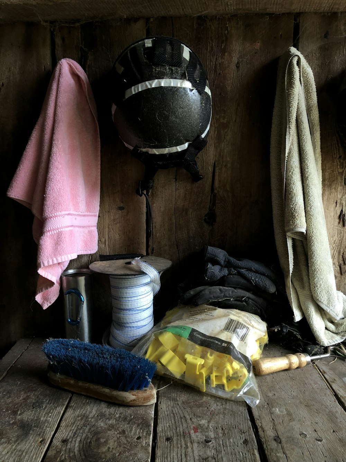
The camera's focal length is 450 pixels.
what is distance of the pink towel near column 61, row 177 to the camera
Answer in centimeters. 88.5 cm
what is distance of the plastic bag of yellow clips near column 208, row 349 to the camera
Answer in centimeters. 78.5 cm
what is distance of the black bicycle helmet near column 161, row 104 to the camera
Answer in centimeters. 81.7 cm
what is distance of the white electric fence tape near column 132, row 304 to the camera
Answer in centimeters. 88.9 cm
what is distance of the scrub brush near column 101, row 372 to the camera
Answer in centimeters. 74.6 cm
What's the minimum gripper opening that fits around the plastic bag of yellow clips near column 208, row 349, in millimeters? 205 mm
